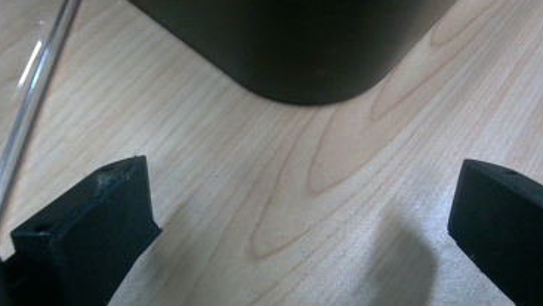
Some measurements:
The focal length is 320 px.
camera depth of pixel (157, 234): 9.9 cm
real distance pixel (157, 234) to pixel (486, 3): 17.5 cm
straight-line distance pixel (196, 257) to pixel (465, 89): 12.1 cm
